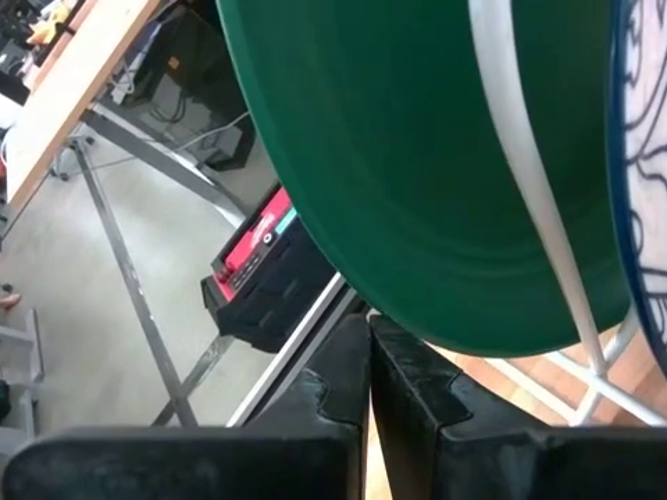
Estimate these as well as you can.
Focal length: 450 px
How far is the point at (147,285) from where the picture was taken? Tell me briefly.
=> Seen from the camera, the point at (147,285) lies at a depth of 2225 mm.
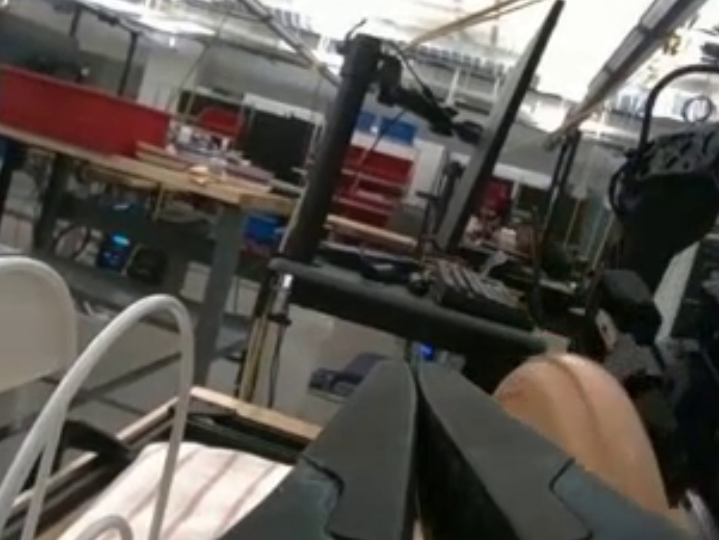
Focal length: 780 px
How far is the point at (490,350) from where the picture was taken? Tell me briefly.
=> Seen from the camera, the point at (490,350) lies at a depth of 1178 mm.
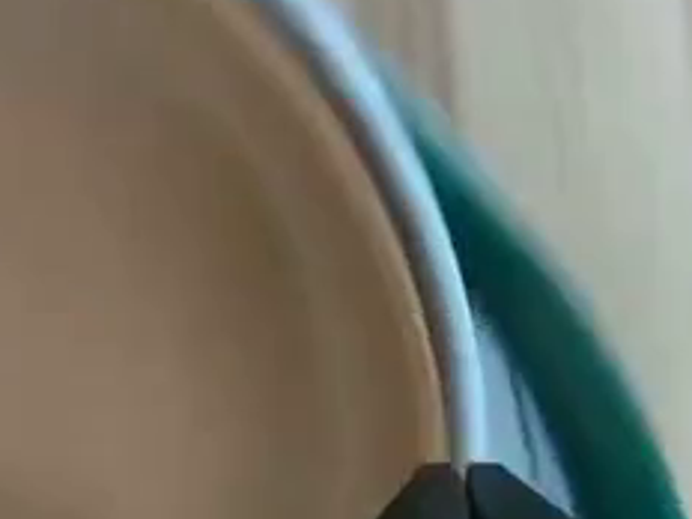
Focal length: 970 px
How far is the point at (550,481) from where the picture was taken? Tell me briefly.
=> Seen from the camera, the point at (550,481) lies at a depth of 161 mm.
